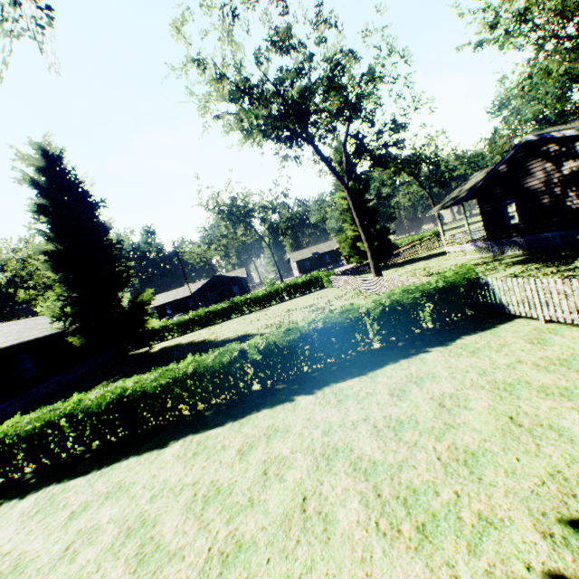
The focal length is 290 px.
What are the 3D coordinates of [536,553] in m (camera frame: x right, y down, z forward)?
(2.76, 2.94, 3.23)

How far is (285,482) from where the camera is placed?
18.0 ft

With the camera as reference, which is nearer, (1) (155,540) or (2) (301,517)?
(2) (301,517)

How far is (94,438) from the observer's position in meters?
9.18

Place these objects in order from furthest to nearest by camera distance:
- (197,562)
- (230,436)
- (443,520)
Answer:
1. (230,436)
2. (197,562)
3. (443,520)

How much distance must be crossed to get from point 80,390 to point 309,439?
20777mm

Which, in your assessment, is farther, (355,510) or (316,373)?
(316,373)

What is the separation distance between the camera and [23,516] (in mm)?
7176

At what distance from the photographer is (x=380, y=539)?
12.8ft

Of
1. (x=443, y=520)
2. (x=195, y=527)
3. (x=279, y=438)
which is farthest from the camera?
(x=279, y=438)

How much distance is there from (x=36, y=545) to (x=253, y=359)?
6.19 m

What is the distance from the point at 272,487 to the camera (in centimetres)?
548

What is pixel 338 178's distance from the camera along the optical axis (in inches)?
907

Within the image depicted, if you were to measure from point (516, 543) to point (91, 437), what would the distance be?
427 inches

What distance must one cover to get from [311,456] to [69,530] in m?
5.35

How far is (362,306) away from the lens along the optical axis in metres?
10.4

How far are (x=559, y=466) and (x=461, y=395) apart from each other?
7.46 feet

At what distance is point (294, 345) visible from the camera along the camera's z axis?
379 inches

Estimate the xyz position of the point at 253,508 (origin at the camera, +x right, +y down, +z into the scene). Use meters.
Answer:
(-0.63, 3.87, 5.11)

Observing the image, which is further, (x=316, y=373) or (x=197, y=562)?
(x=316, y=373)

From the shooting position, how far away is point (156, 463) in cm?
763

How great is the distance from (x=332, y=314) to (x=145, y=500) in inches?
284

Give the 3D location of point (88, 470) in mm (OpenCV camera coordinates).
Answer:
(-5856, 5277, 8422)
